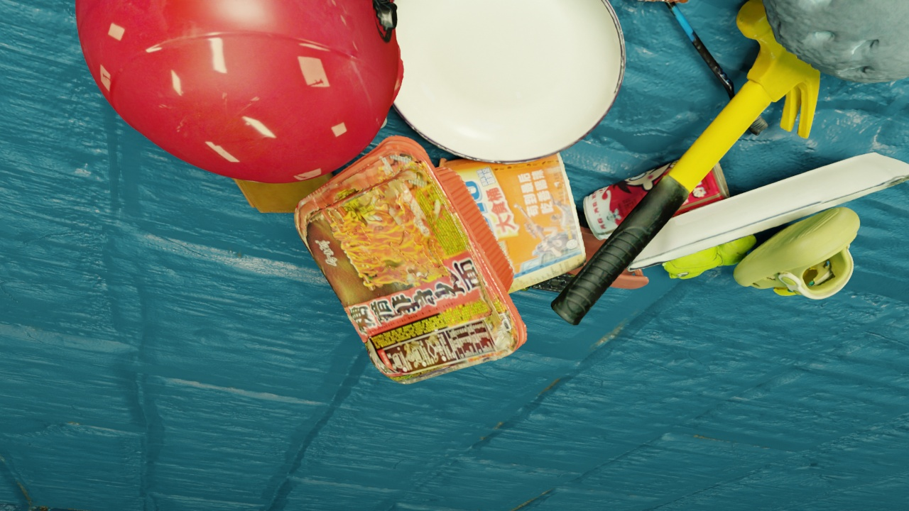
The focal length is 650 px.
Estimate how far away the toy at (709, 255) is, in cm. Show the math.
Edges: (665, 271), (756, 242)
Physical span ≈ 11.0 cm
Span in the image = sqrt((756 - 665)^2 + (271 - 242)^2) = 96 px
Depth = focal length * physical span / span in the image = 650 * 11.0 / 96 = 74.5 cm
